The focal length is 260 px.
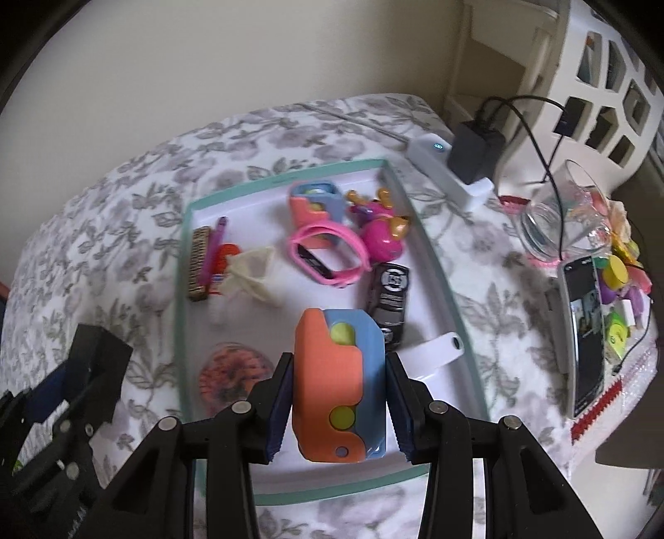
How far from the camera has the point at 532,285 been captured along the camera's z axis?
0.725 ft

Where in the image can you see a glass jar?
[556, 220]

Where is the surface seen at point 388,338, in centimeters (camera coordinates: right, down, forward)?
(3.9, 3.5, 18.8)

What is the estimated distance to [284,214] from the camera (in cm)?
26.0

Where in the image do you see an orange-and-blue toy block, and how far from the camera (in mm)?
[338,386], 101 mm

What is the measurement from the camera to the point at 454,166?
0.785ft

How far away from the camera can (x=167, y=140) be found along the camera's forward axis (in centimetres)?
36.5

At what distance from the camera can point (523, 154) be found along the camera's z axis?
0.224m

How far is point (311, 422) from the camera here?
9.6 cm

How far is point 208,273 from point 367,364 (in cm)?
16.9

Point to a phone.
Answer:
(585, 332)

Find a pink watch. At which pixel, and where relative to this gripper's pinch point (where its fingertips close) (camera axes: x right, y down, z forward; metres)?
(328, 253), offset (-0.009, -0.073, 0.109)

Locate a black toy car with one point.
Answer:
(388,299)

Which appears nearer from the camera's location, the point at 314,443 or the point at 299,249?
the point at 314,443

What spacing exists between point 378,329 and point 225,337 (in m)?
0.154

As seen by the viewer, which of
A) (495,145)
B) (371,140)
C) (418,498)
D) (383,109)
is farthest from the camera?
(383,109)

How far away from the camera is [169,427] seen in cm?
6.1

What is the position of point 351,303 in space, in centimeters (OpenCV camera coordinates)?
(1.3, 1.0, 21.9)

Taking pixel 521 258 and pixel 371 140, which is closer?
pixel 521 258

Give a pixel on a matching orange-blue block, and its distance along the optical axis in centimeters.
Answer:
[316, 203], 18.8 centimeters

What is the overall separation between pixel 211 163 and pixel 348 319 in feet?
1.118

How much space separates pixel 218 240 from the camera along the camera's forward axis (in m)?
0.226

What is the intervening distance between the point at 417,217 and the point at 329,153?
0.537 ft
